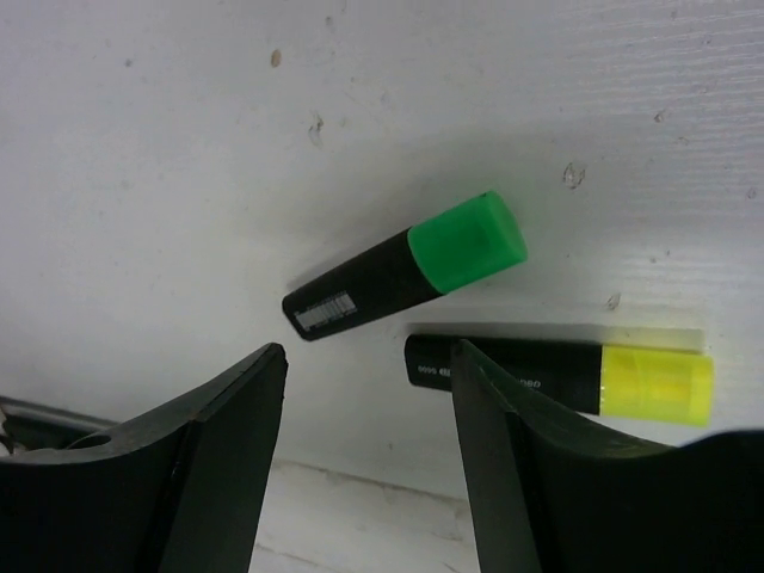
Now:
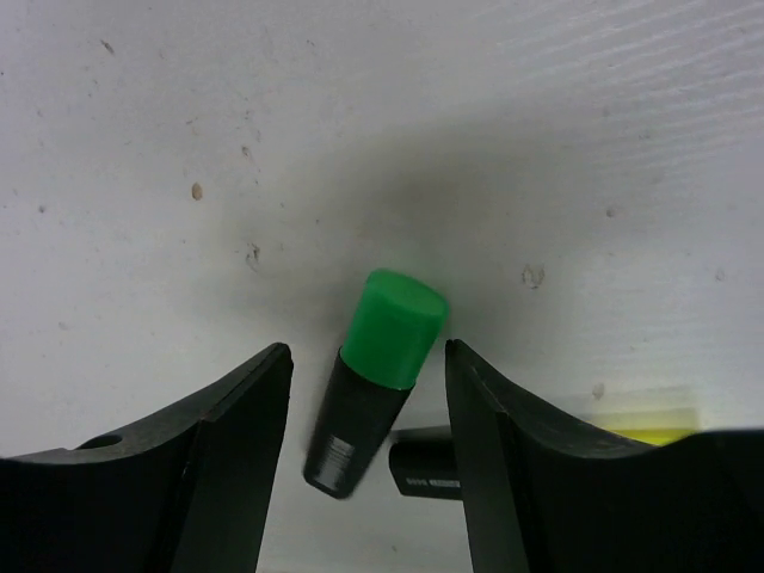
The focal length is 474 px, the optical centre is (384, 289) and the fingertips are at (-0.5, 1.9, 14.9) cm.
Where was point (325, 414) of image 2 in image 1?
[347, 270]
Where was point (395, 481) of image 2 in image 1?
[407, 369]
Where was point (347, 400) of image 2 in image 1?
[387, 276]
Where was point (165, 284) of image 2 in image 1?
[227, 151]
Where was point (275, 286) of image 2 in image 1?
[331, 162]
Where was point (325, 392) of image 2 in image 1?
[361, 253]
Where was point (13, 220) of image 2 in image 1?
[98, 72]
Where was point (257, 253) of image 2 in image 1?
[320, 126]
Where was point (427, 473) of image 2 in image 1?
[441, 361]
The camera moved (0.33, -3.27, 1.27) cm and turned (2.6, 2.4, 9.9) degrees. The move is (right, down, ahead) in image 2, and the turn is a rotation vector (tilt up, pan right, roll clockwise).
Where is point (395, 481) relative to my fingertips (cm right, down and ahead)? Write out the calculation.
Match in image 1: (407, 369)
Lens distortion: small
Without the rotation = (407, 369) rotated by (-2.6, -2.4, -9.9) degrees = (403, 388)
Disparity in y = 388 - 481 = -93 px
Pixels from centre = 388 - 289 = 99 px
Depth = (focal length * move down - pixels from centre * move ahead) / disparity = (474 * (-3.27) - 99 * 1.27) / (-93) = (-1549.98 - 125.73) / (-93) = -1675.71 / (-93) = 18.0 cm
Right of the camera = (x - centre x) * depth / focal length = (395 - 384) * 18.0 / 474 = 0.4 cm
Down from the camera = (y - centre y) * depth / focal length = (481 - 289) * 18.0 / 474 = 7.3 cm
From the fingertips = (right, down, depth) - fingertips = (0.4, 7.3, 18.0) - (-0.5, 1.9, 14.9) = (0.9, 5.4, 3.1) cm
Would the fingertips close on that exact spot? no
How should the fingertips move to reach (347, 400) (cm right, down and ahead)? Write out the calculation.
Match in image 1: (387, 276)
Lens distortion: small
Without the rotation = (387, 276) rotated by (-2.6, -2.4, -9.9) degrees = (367, 299)
Disparity in y = 299 - 400 = -101 px
Pixels from centre = 299 - 289 = 10 px
Depth = (focal length * move down - pixels from centre * move ahead) / disparity = (474 * (-3.27) - 10 * 1.27) / (-101) = (-1549.98 - 12.7) / (-101) = -1562.68 / (-101) = 15.5 cm
Right of the camera = (x - centre x) * depth / focal length = (347 - 384) * 15.5 / 474 = -1.2 cm
Down from the camera = (y - centre y) * depth / focal length = (400 - 289) * 15.5 / 474 = 3.6 cm
From the fingertips = (right, down, depth) - fingertips = (-1.2, 3.6, 15.5) - (-0.5, 1.9, 14.9) = (-0.7, 1.7, 0.6) cm
Would the fingertips close on that exact spot? maybe
